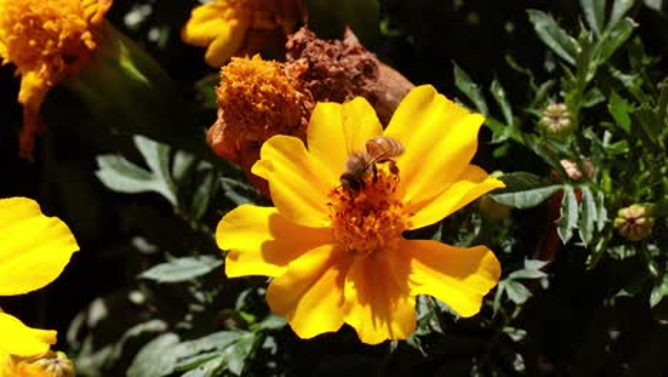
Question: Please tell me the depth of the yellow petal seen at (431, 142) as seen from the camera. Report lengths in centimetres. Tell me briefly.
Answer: Looks like 28.4 centimetres.

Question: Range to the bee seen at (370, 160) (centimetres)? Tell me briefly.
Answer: About 27.7 centimetres.

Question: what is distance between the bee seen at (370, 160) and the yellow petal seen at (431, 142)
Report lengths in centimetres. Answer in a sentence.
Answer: I get 1.3 centimetres.

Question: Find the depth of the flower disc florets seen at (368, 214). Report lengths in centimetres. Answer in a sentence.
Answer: It's about 28.3 centimetres away.

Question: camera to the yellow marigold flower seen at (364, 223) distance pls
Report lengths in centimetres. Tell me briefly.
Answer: 28.1 centimetres from the camera.

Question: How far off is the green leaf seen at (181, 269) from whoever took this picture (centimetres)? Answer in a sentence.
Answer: Its depth is about 33.1 centimetres.

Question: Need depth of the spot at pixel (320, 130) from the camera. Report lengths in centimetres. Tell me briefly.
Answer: Around 28.4 centimetres.

